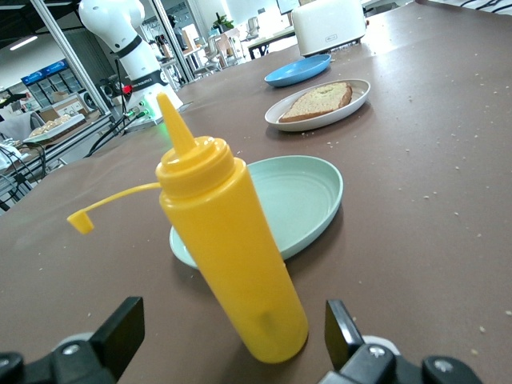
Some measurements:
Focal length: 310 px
How far does the TCP still need to travel forward to reach the level of the plate located at (299,188)? In centimetres, please. Return JSON.
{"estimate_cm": 21.1}
distance camera the mustard bottle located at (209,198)
In centimetres, please. Return JSON.
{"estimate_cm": 13.8}
To aim at the mustard bottle, where should the TCP go, across and up or down? In centimetres, please. Return JSON. Positive means left and up.
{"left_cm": 1.1, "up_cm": 6.0}
Does the plate located at (299,188) lie on the left-hand or right-hand side of the gripper? Return JSON.
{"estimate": "right"}
